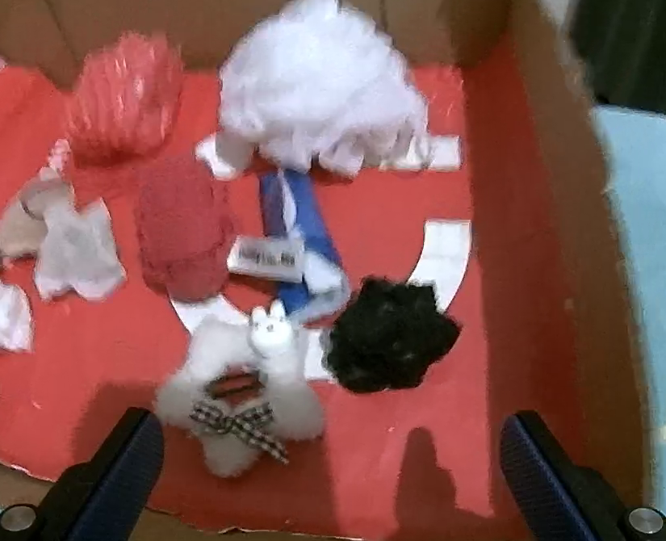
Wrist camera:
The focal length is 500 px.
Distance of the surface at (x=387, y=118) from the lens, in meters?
about 0.195 m
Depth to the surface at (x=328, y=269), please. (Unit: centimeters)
about 17.1 cm
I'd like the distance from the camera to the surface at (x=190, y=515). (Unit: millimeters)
about 146 mm
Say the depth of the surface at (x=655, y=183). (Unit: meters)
about 0.213 m
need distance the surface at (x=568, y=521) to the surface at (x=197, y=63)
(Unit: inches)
about 11.7 in
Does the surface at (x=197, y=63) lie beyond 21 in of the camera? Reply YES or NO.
NO
